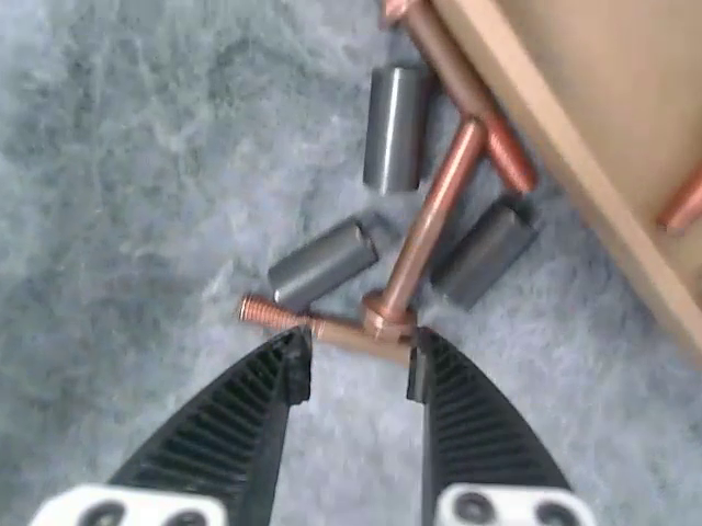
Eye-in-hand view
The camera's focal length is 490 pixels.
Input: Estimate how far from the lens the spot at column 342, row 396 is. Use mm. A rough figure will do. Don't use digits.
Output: One hundred eighty-nine millimetres
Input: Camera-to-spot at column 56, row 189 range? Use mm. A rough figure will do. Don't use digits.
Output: One hundred sixty-five millimetres
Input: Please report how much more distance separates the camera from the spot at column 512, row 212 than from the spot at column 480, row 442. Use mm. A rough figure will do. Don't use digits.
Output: Sixty-six millimetres
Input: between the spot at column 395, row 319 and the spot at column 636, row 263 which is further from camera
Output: The spot at column 395, row 319
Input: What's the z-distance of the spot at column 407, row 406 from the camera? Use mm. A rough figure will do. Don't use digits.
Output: One hundred ninety millimetres
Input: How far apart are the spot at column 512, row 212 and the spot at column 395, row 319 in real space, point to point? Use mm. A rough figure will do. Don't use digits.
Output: Fifty-three millimetres
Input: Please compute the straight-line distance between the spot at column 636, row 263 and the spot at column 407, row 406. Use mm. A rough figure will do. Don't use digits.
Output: Ninety-seven millimetres
